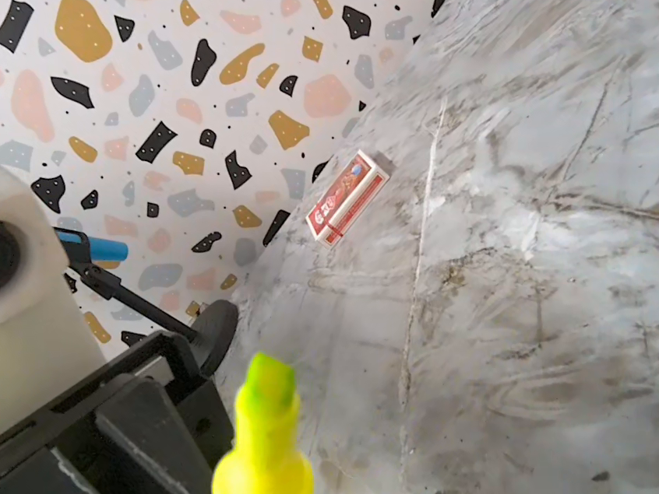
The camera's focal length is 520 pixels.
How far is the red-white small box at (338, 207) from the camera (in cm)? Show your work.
Real size ≈ 9.0 cm
Edge pixels: (315, 237), (375, 161)
Apparent size = √((375 - 315)² + (237 - 161)²) = 97 px
Depth = focal length × real size / apparent size = 520 × 9.0 / 97 = 48.2 cm
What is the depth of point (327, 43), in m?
0.66
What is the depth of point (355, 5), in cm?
65.5
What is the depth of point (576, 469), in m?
0.23
